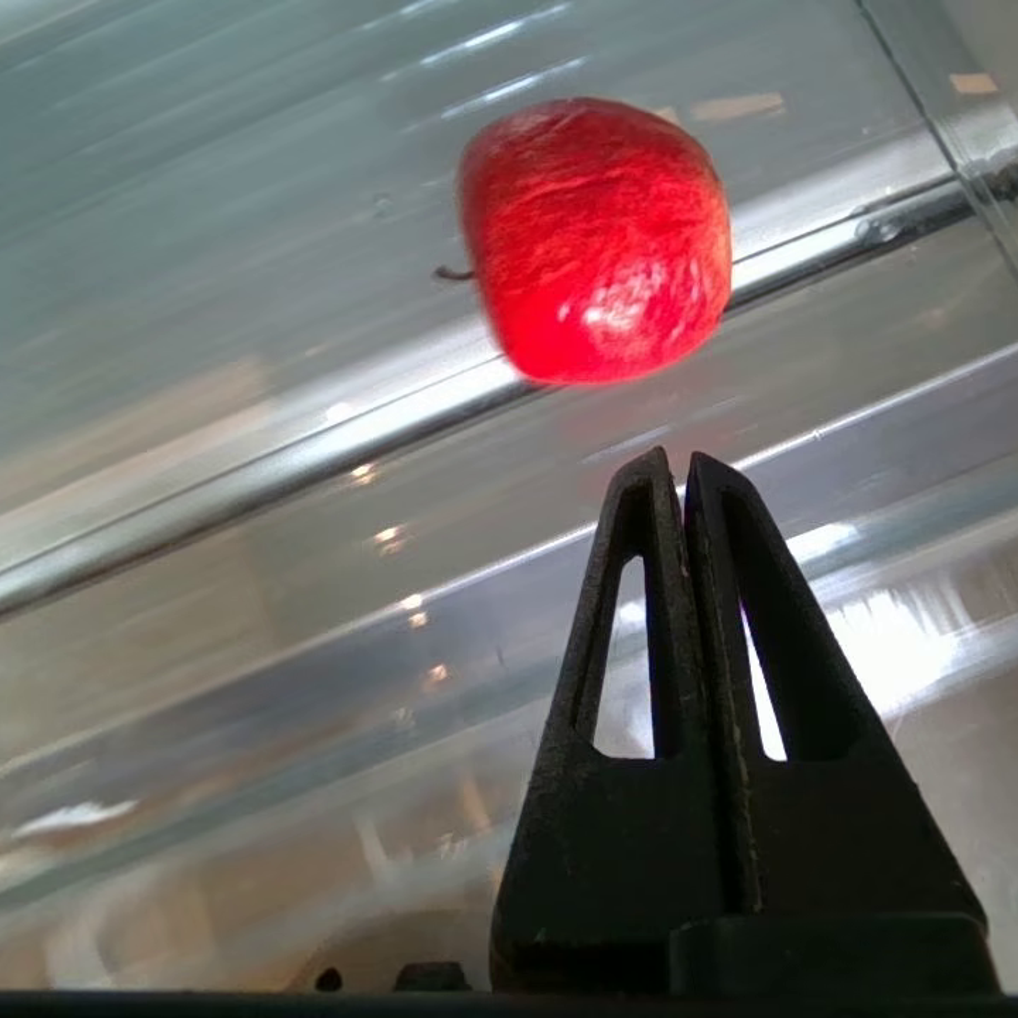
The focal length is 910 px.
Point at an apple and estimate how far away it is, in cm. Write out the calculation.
Position in the image: (600, 241)
Edges: (595, 98), (595, 383)
Size in pixels = 383 − 98 = 285 px
True size ≈ 7.5 cm
Distance = focal length × true size ÷ size in pixels = 910 × 7.5 ÷ 285 = 23.9 cm
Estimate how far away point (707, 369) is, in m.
0.349
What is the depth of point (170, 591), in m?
0.353
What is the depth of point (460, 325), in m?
0.301
